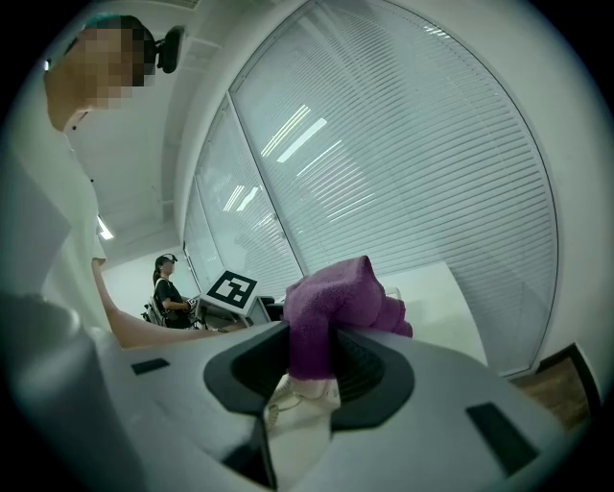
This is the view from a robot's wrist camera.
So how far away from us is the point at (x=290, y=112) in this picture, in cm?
Approximately 54.1 cm.

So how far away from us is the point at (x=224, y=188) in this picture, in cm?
Approximately 104.4 cm.

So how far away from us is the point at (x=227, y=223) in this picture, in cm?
Approximately 114.1 cm.

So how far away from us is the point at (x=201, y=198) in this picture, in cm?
Approximately 143.5 cm.

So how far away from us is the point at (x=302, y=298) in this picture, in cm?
Approximately 9.9 cm.

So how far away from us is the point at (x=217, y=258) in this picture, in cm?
Approximately 154.1 cm.

